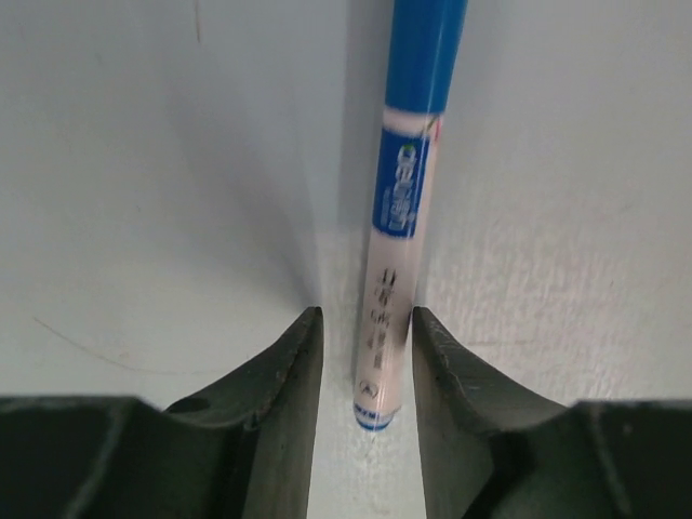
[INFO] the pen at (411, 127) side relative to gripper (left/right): right
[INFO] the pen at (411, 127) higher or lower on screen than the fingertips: higher
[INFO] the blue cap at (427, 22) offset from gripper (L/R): right by 14 mm
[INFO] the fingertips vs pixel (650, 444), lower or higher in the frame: higher
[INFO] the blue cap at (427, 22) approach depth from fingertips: 21 mm
